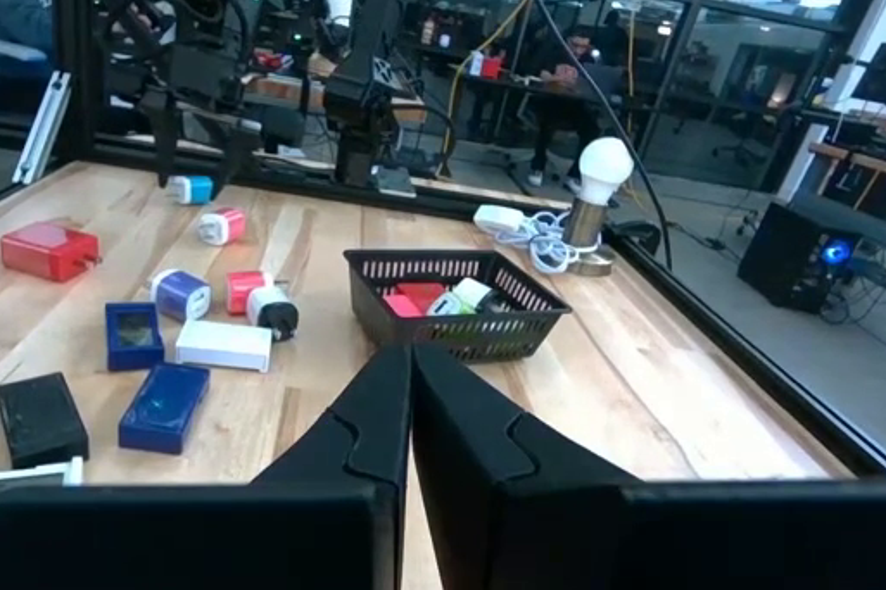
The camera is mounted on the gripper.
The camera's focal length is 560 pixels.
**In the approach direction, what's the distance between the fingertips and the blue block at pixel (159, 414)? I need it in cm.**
Roughly 16.7 centimeters

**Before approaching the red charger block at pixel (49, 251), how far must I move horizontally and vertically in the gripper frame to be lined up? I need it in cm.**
Left by 26.1 centimeters, down by 7.6 centimeters

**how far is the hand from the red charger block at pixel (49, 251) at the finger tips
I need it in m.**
Roughly 0.421 meters

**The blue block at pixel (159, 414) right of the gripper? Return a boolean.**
False

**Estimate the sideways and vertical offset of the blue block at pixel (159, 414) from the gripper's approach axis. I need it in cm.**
Left by 12.6 centimeters, down by 12.2 centimeters

